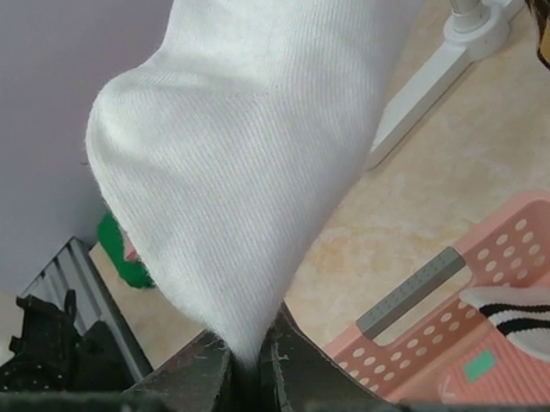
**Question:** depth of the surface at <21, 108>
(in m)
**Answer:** 0.68m

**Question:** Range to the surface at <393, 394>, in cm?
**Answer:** 37cm

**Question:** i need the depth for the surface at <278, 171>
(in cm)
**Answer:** 11cm

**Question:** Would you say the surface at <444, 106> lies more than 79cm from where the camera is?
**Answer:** No

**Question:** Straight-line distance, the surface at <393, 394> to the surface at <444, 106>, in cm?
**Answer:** 28cm

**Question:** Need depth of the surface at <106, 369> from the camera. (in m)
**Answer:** 0.53m

